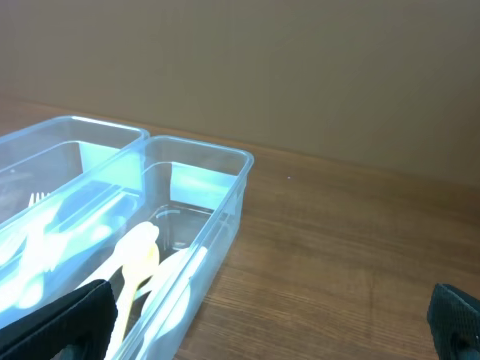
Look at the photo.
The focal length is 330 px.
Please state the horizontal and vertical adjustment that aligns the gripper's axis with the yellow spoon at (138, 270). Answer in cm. left: 13.2 centimetres, down: 14.2 centimetres
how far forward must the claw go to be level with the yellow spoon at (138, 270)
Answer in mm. roughly 178 millimetres
